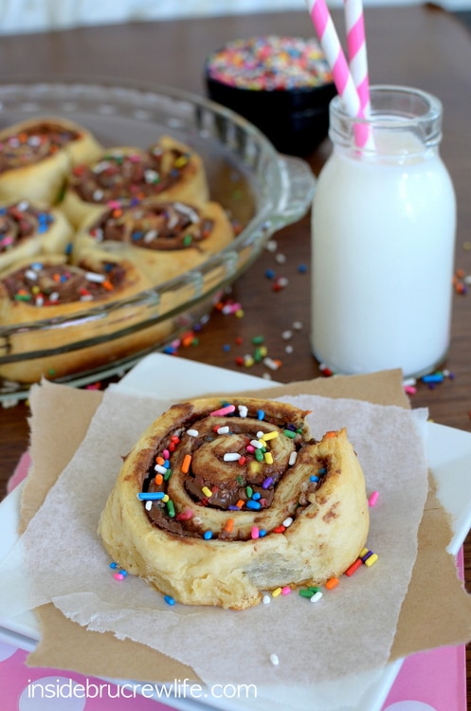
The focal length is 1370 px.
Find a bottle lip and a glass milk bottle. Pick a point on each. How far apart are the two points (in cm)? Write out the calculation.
Bottle lip: at (391, 114), depth ~ 62.9 cm
Glass milk bottle: at (383, 240), depth ~ 61.2 cm
Offset across the image ~ 5.9 cm
Depth offset = 62.9 - 61.2 = 1.7 cm
Distance = sqrt(offset across the image**2 + depth offset**2) = sqrt(5.9**2 + 1.7**2) = 6.1 cm
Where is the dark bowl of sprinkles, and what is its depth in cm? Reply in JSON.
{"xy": [275, 88], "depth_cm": 82.3}
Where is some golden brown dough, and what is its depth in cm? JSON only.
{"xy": [235, 502], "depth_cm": 53.2}
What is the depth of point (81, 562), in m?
0.535
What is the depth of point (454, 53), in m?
0.989
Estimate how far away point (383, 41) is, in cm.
101.8
